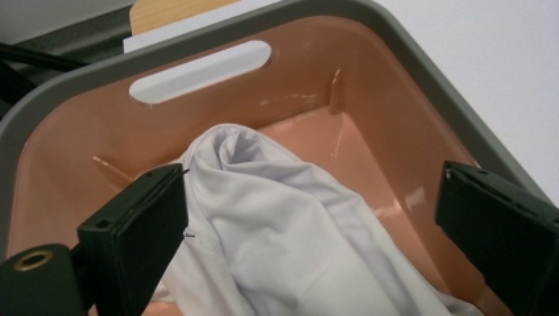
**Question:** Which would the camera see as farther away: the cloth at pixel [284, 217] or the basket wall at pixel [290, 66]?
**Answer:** the basket wall

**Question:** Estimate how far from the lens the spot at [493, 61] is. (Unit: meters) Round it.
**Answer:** about 0.22 m

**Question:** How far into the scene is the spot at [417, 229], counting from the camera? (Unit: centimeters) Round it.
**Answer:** about 17 cm

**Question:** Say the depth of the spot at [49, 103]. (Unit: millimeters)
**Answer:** about 142 mm

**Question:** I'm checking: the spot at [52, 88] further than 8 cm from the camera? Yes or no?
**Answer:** yes

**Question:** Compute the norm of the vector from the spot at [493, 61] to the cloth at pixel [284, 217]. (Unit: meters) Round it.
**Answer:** about 0.22 m

